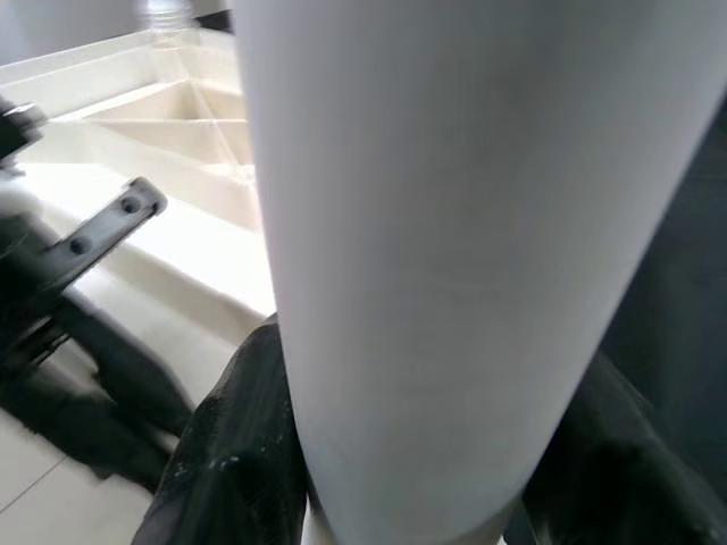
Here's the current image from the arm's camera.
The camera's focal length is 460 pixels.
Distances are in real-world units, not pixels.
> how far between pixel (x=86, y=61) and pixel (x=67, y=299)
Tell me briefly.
About 36cm, straight-line.
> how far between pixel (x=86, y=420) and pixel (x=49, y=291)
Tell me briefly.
About 5cm, straight-line.
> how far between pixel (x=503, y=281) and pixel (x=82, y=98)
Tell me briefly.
About 47cm, straight-line.
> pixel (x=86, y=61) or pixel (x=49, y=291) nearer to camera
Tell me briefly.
Should be pixel (x=49, y=291).
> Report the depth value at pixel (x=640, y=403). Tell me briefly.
It's 6cm away.
